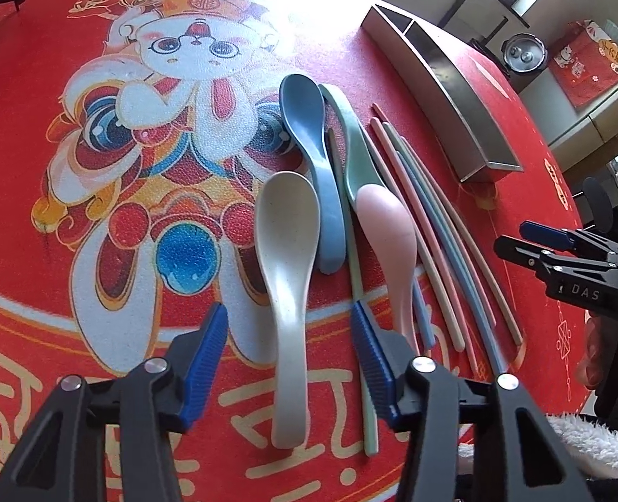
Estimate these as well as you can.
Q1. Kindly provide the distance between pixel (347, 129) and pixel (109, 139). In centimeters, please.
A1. 16.5 cm.

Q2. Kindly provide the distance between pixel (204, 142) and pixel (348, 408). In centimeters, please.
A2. 18.6 cm.

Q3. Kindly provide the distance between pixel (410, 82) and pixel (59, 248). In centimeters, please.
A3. 36.2 cm.

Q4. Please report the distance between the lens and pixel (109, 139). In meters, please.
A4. 0.150 m.

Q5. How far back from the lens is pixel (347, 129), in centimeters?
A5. 20.1 cm.

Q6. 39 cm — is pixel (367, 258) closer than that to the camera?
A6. Yes.

